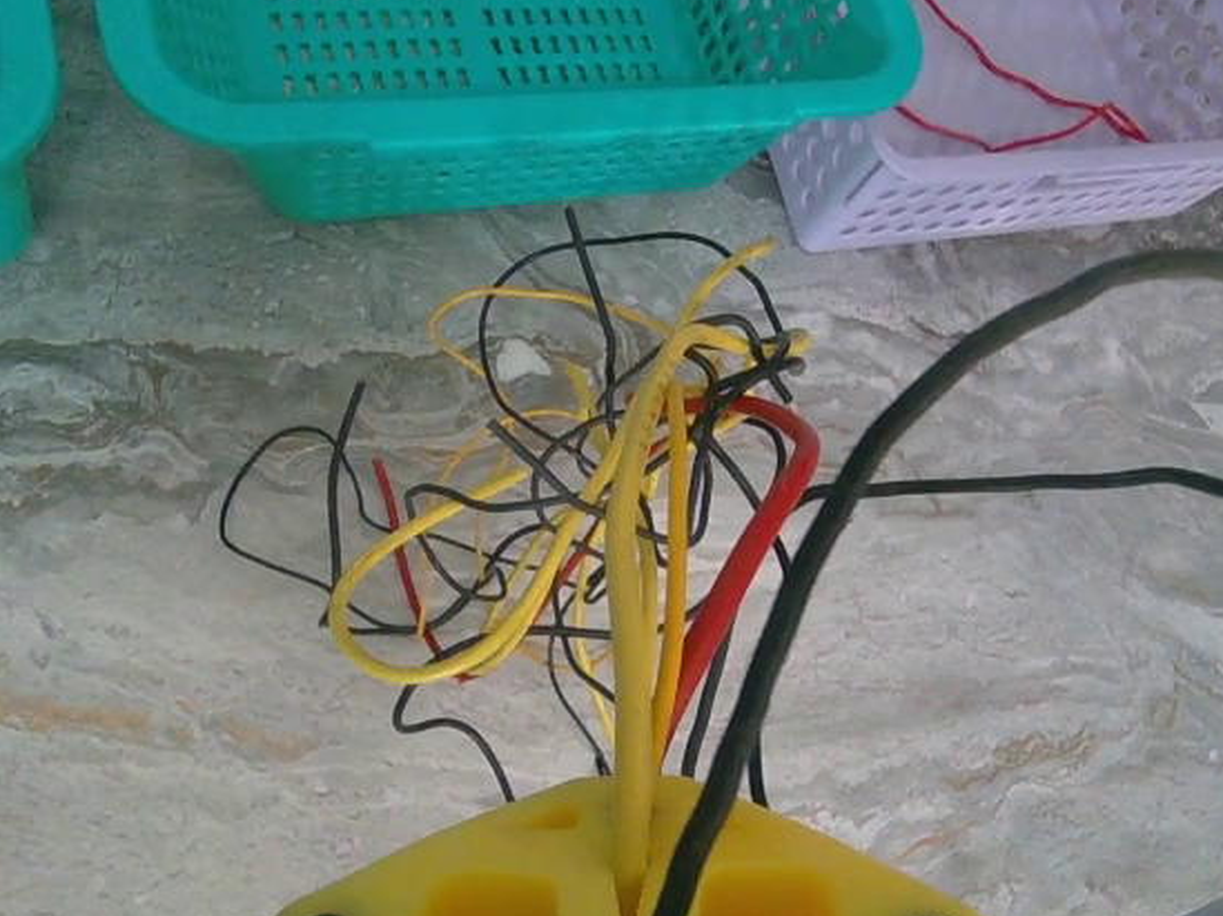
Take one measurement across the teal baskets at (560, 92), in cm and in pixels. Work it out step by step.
Physical size ≈ 24.2 cm
Edges: (128, 92), (905, 92)
Size in pixels = 905 - 128 = 777 px
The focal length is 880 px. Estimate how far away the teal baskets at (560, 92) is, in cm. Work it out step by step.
Depth = focal length · physical size / size in pixels = 880 · 24.2 / 777 = 27.4 cm
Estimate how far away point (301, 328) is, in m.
0.331
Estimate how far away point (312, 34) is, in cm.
36.0
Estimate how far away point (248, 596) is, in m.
0.303
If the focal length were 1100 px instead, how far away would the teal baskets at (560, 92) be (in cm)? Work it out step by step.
Depth = focal length · physical size / size in pixels = 1100 · 24.2 / 777 = 34.3 cm
